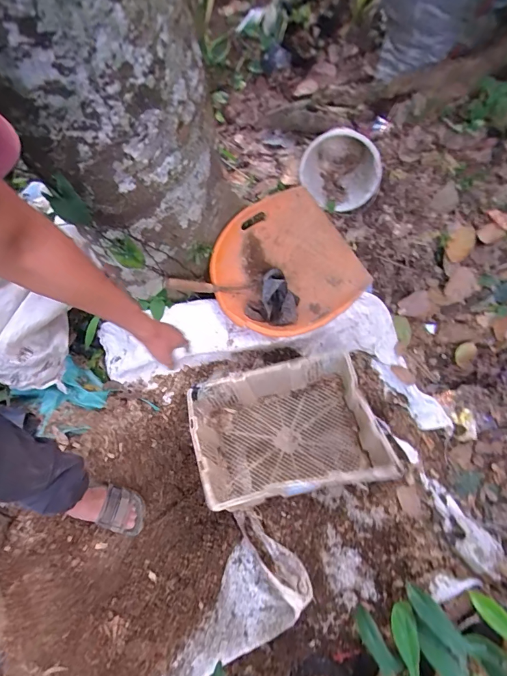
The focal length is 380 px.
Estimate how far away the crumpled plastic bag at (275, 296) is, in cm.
116.5
